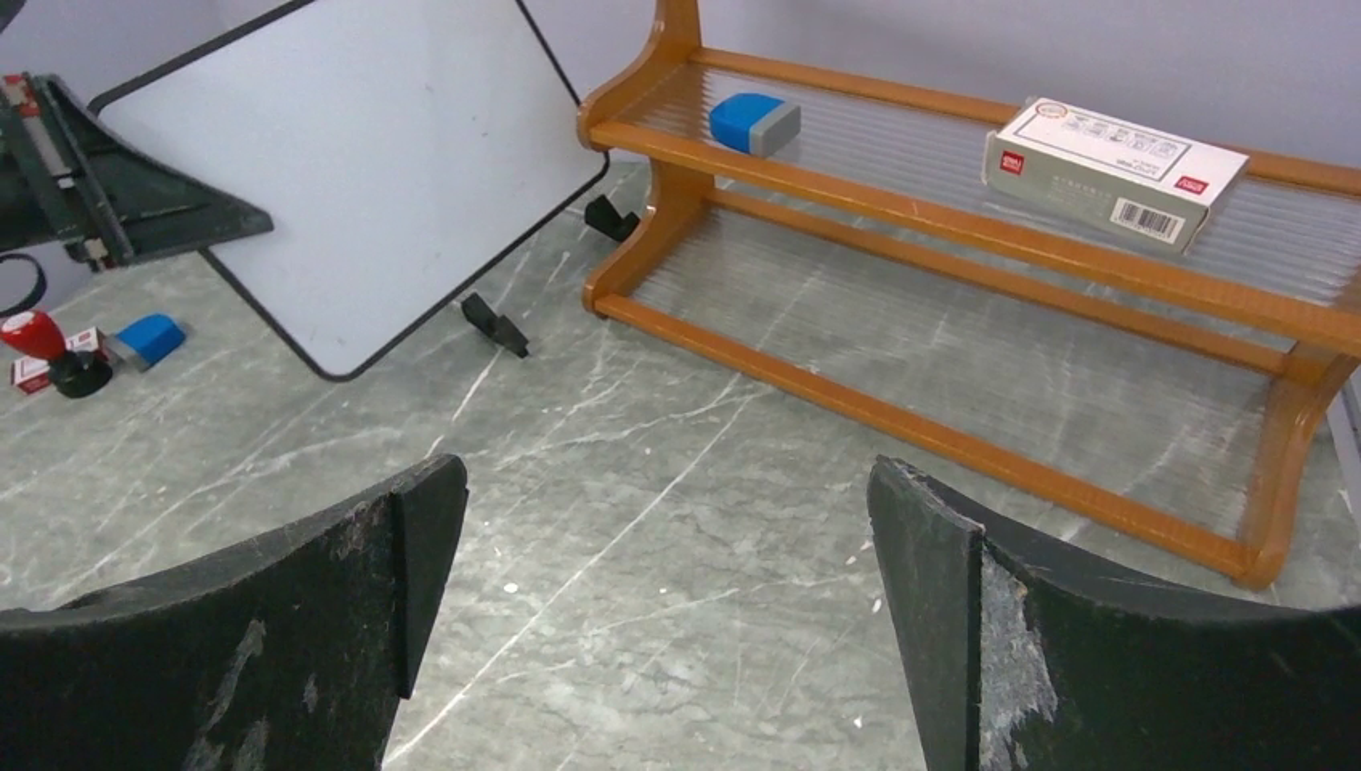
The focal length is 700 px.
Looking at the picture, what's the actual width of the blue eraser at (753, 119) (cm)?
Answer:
The real-world width of the blue eraser at (753, 119) is close to 5.8 cm.
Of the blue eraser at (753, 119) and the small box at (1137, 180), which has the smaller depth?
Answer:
Between the blue eraser at (753, 119) and the small box at (1137, 180), the lens is nearest to the small box.
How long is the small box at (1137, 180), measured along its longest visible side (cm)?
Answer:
In real life, the small box at (1137, 180) is about 11.6 cm long.
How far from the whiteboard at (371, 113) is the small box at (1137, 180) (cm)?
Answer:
The whiteboard at (371, 113) lies at a distance from the small box at (1137, 180) of about 47.4 cm.
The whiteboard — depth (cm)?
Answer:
The estimated depth of the whiteboard from the camera is 48.0 cm.
